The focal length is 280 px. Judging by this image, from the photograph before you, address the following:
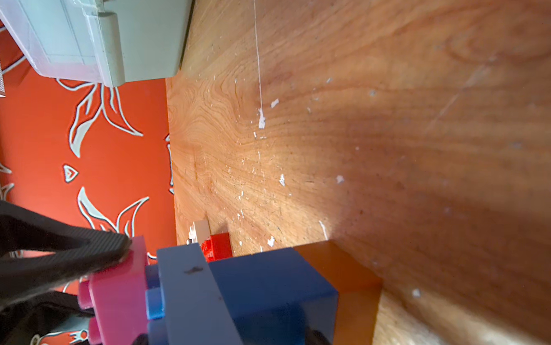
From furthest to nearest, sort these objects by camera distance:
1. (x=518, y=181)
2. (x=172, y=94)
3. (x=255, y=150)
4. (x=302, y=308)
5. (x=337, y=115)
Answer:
(x=172, y=94)
(x=255, y=150)
(x=337, y=115)
(x=302, y=308)
(x=518, y=181)

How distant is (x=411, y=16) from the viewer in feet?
0.304

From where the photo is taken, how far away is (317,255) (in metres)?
0.121

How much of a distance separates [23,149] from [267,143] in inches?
28.16

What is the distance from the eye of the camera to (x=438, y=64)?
87 mm

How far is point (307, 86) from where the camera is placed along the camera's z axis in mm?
141

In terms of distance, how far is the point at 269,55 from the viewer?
0.174m

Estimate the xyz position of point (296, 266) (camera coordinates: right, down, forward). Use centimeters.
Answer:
(0.7, 3.5, 11.2)

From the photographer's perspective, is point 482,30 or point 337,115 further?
point 337,115

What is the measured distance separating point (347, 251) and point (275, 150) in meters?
0.075

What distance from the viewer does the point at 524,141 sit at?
71 millimetres

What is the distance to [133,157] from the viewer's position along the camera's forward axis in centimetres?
68.4

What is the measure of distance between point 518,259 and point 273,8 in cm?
15.1

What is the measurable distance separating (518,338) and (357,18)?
0.099 meters

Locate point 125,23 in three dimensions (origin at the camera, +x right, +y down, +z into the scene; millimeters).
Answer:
(-176, -162, 311)

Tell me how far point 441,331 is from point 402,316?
13 millimetres

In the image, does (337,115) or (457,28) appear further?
(337,115)

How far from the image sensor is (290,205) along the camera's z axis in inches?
6.44

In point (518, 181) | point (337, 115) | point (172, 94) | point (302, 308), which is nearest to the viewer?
point (518, 181)

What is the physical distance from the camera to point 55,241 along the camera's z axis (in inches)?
4.98

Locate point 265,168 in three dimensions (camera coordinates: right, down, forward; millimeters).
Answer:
(-8, -2, 189)

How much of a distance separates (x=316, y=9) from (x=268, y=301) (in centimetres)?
11.5

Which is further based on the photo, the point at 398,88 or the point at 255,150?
the point at 255,150
